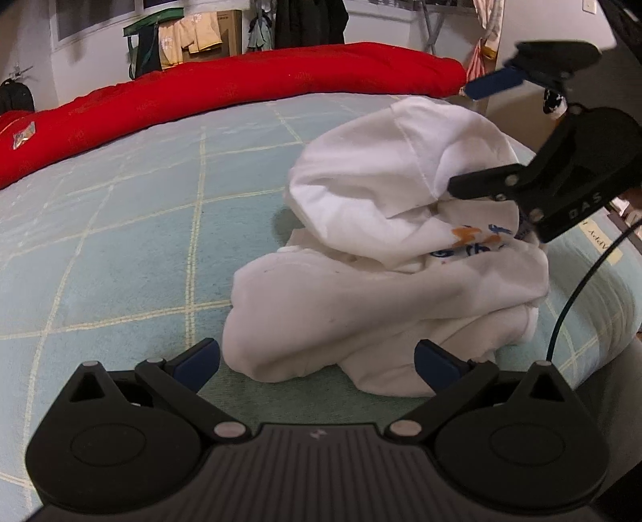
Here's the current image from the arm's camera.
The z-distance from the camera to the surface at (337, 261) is 19 cm.
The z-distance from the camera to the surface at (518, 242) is 17 cm.
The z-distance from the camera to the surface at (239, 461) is 5 cm.
